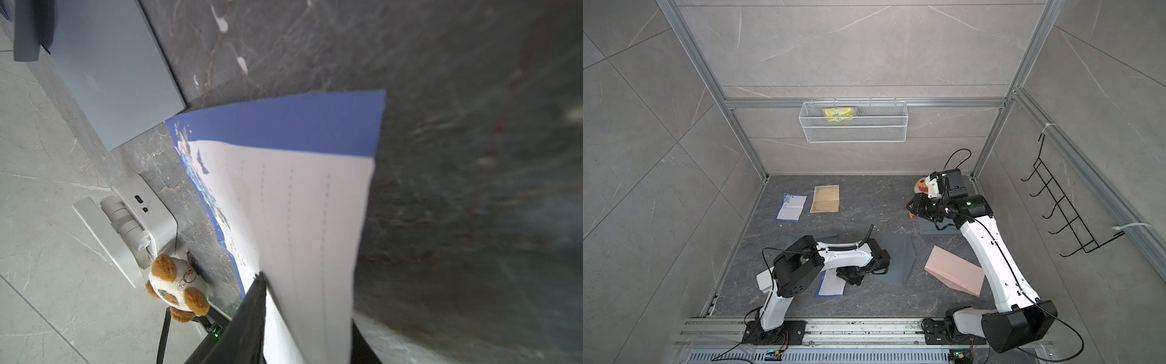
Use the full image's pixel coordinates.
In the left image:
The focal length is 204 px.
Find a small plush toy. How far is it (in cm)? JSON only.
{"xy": [176, 293], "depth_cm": 21.9}
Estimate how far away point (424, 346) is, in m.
0.079
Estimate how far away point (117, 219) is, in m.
0.182
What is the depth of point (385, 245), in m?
0.068
